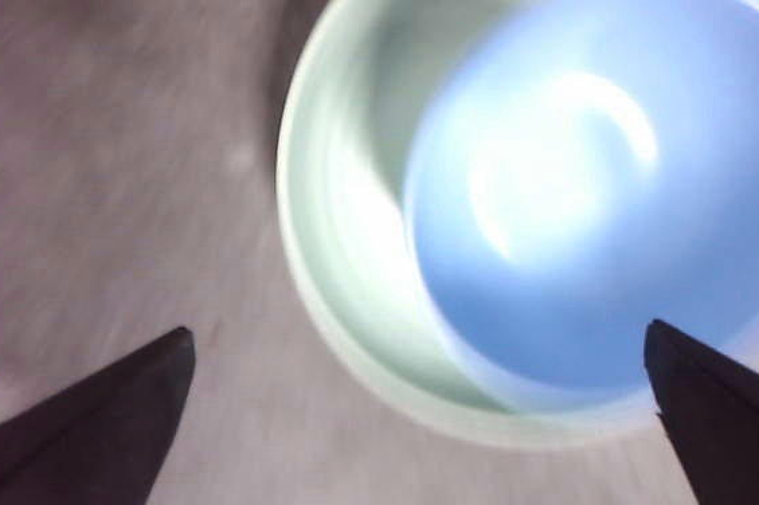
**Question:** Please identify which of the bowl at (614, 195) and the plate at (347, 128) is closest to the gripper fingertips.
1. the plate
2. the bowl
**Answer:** 1. the plate

